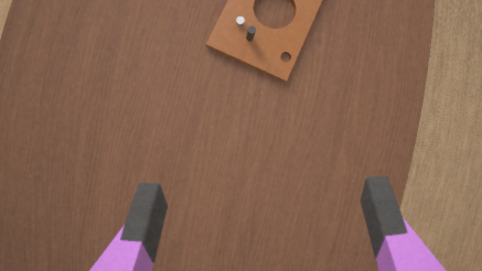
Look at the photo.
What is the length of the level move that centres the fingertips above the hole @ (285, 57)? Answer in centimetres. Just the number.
10.8

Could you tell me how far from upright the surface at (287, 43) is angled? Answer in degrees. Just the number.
90

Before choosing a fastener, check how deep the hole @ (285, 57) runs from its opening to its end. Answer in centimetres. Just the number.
0.8

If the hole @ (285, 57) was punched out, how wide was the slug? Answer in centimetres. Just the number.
1.2

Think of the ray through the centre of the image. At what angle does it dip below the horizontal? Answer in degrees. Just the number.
87

